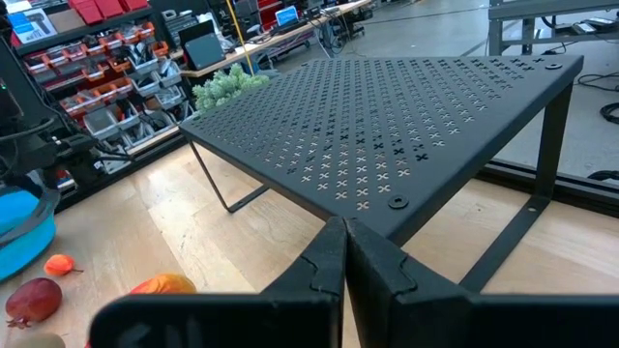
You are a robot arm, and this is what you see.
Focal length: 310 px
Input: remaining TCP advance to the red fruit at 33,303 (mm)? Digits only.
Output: 178
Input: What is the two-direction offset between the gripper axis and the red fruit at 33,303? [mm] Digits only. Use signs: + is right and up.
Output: [-324, -200]
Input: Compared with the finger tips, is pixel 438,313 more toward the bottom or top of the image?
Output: bottom
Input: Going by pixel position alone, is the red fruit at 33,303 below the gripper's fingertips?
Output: yes
